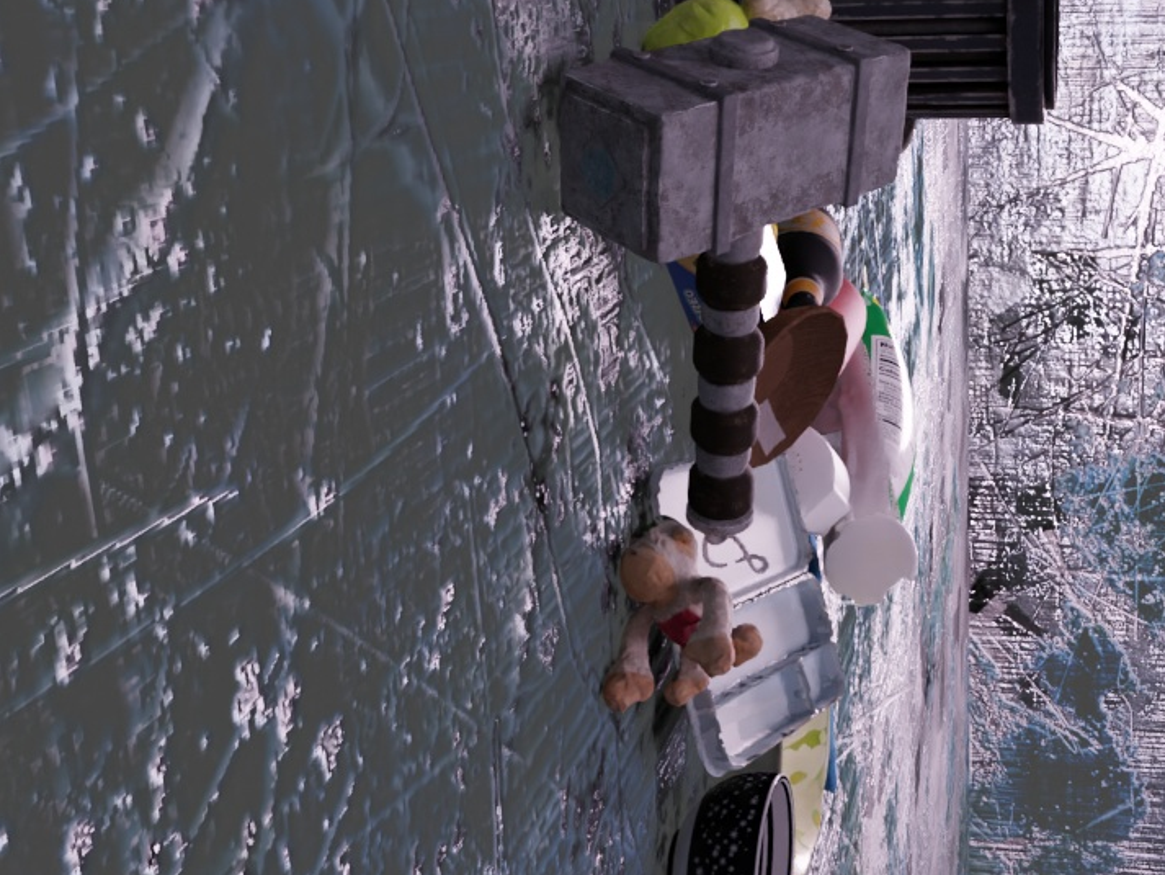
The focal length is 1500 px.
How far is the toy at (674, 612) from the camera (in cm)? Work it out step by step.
Opposite edges: (679, 520), (679, 706)
Physical span ~ 10.2 cm
Apparent span = 706 - 520 = 186 px
Depth = focal length * physical span / apparent span = 1500 * 10.2 / 186 = 82.3 cm
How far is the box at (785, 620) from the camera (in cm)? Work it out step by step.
Opposite edges: (683, 463), (734, 772)
Physical span ~ 20.0 cm
Apparent span = sqrt((734 - 683)**2 + (772 - 463)**2) = 313 px
Depth = focal length * physical span / apparent span = 1500 * 20.0 / 313 = 95.8 cm
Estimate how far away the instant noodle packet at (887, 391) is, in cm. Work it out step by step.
Opposite edges: (864, 290), (905, 516)
Physical span ~ 21.8 cm
Apparent span = sqrt((905 - 864)**2 + (516 - 290)**2) = 230 px
Depth = focal length * physical span / apparent span = 1500 * 21.8 / 230 = 142.2 cm
